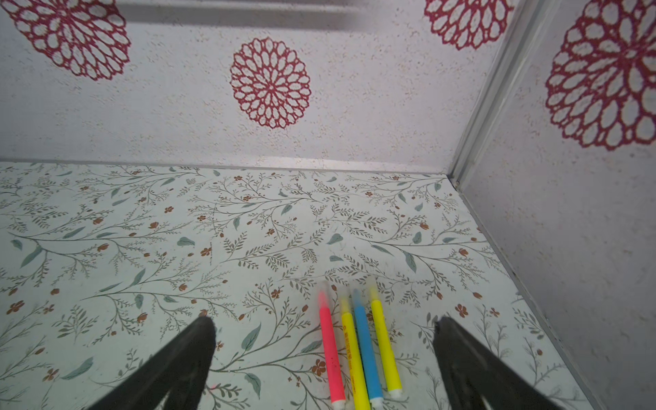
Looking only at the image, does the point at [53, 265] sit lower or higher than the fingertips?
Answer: Higher.
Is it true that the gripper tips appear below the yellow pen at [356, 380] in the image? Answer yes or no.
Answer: No.
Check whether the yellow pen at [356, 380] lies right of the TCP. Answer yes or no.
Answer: Yes.
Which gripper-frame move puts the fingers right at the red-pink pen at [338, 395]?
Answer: Right 1 cm, down 19 cm and forward 7 cm.
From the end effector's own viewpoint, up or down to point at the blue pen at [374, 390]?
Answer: Down.
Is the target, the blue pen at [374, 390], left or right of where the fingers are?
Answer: Right.
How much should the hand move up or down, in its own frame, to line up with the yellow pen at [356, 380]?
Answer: Down 19 cm.
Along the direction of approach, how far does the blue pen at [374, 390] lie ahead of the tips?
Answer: ~7 cm.
